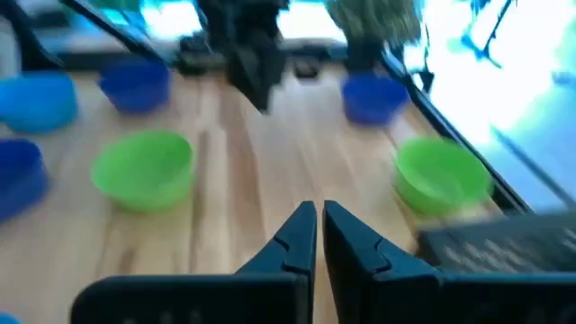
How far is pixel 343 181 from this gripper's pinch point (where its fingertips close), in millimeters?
317

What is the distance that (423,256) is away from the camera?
20.3 centimetres

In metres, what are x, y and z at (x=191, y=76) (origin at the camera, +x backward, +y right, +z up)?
(-0.606, -0.214, 0.179)

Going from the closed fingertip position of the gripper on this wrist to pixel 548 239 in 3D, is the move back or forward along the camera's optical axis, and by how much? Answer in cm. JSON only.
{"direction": "forward", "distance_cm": 9.3}

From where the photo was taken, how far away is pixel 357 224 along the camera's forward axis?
0.083m

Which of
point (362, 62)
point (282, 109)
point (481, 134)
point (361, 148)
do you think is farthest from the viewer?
point (481, 134)

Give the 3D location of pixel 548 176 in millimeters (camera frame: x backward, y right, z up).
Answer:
(-1649, 1458, -81)

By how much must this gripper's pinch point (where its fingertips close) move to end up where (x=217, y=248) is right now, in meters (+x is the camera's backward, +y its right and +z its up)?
(-0.224, -0.098, -0.080)

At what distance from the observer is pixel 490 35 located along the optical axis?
2783 millimetres

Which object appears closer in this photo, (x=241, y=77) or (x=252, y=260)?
(x=252, y=260)

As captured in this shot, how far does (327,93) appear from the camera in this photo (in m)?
0.587

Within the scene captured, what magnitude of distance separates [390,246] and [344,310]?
0.022 m

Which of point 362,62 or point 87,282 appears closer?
point 87,282

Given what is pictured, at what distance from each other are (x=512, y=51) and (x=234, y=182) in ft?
11.616

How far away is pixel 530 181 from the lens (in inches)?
63.50

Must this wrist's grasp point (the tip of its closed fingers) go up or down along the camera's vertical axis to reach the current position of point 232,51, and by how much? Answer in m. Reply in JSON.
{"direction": "up", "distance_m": 0.150}

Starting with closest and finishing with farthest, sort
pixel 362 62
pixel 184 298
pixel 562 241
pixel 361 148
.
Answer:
pixel 184 298 → pixel 562 241 → pixel 361 148 → pixel 362 62

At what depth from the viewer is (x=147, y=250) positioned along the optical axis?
1.066 feet

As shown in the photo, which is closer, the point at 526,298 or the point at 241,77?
the point at 526,298

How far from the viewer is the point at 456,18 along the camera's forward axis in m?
3.181

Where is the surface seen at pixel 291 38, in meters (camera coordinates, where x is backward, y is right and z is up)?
(-0.737, -0.006, 0.316)

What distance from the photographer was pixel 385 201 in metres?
0.403

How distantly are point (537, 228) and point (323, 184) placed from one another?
0.800 feet

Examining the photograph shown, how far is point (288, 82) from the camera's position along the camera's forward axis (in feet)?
1.998

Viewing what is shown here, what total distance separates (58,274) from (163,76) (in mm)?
368

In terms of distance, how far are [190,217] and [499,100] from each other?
258.1 centimetres

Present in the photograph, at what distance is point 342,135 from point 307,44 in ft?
1.092
